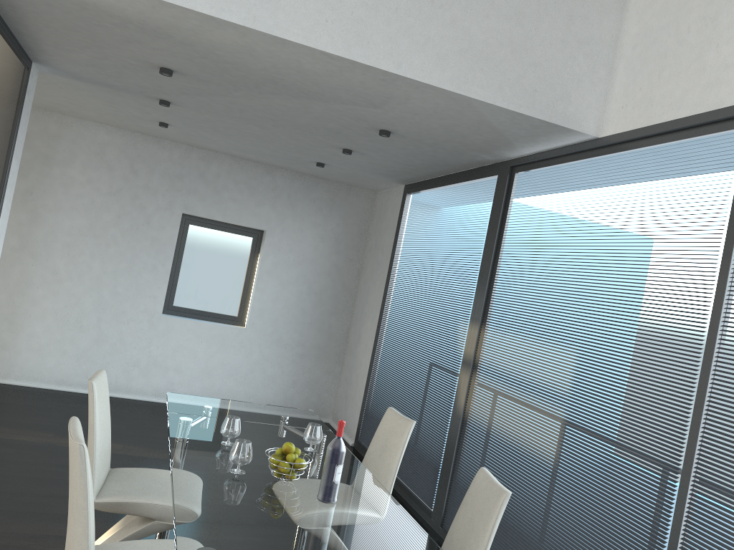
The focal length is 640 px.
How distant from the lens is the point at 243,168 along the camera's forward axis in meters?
6.84

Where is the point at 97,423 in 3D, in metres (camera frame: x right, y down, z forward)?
(-1.20, 0.66, 2.83)

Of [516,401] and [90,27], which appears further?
[516,401]

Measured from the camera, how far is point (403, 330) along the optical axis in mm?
5800

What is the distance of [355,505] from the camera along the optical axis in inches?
101

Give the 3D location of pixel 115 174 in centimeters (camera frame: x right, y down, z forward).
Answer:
(-255, -102, 644)

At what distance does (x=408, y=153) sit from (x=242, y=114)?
4.27 feet

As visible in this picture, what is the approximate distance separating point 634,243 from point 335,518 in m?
2.01

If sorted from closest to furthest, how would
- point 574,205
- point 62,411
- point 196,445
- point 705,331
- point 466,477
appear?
point 705,331 < point 196,445 < point 574,205 < point 466,477 < point 62,411

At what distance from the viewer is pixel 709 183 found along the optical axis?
2848 millimetres

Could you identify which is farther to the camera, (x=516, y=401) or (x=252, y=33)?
(x=516, y=401)

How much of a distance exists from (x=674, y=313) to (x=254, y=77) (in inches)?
103

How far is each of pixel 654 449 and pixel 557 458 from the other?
726mm

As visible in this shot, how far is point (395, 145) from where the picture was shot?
4.81 meters

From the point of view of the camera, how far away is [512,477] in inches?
149

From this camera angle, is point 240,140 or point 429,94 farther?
point 240,140

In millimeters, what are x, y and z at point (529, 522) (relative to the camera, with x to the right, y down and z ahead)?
(903, 1378, 3537)

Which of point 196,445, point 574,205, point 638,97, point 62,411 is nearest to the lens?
point 196,445

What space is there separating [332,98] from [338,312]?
3.68 meters

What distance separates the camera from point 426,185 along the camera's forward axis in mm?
5921

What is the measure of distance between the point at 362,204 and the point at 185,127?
227cm

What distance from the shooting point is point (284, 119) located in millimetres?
4680

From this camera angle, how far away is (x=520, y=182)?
14.4 feet
